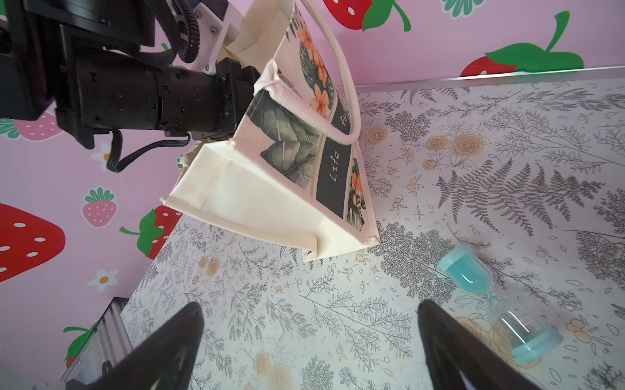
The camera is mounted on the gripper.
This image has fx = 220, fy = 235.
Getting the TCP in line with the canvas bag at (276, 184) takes 3.0 centimetres to the left and 0.6 centimetres up.
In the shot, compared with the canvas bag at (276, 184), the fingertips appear lower.
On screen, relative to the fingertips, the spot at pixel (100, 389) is lower.
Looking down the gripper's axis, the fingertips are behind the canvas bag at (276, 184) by 11.3 centimetres.
